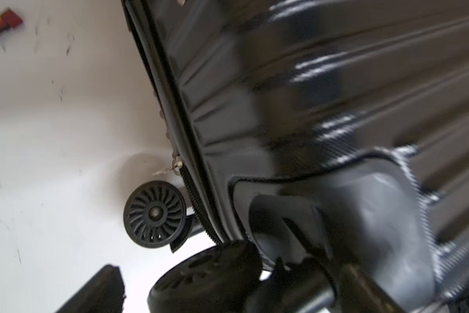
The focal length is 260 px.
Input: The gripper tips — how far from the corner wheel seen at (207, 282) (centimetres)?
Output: 1.1
